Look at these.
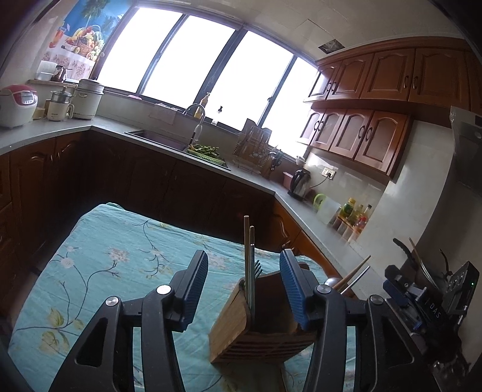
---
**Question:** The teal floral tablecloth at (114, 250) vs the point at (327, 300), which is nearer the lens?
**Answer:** point at (327, 300)

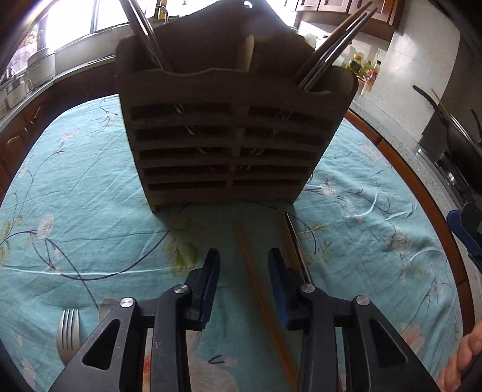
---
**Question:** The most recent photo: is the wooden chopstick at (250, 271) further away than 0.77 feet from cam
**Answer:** No.

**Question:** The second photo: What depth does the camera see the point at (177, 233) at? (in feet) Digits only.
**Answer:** 0.5

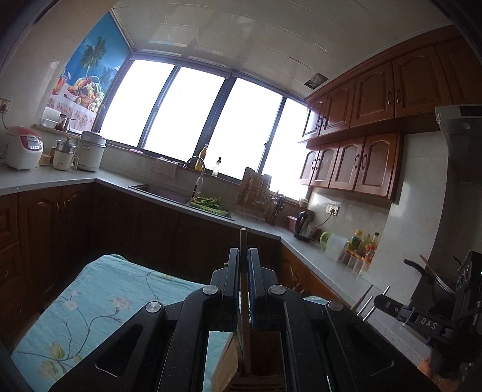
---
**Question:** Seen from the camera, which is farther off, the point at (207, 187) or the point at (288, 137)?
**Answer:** point at (288, 137)

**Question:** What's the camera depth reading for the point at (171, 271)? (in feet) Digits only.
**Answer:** 3.9

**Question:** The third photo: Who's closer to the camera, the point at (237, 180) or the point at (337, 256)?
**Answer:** point at (337, 256)

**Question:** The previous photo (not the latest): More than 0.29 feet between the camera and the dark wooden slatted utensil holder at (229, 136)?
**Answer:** Yes.

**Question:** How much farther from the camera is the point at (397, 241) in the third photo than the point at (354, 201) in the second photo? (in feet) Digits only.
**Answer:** 1.5

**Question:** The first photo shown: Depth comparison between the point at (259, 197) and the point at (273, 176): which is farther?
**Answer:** point at (273, 176)

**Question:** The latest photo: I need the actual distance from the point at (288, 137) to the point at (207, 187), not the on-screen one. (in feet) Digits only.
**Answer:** 3.6

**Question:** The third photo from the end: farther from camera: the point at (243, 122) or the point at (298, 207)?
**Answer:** point at (243, 122)

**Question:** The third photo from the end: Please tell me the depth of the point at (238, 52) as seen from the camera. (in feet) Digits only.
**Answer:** 4.7

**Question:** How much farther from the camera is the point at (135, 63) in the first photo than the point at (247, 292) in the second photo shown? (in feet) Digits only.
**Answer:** 3.6

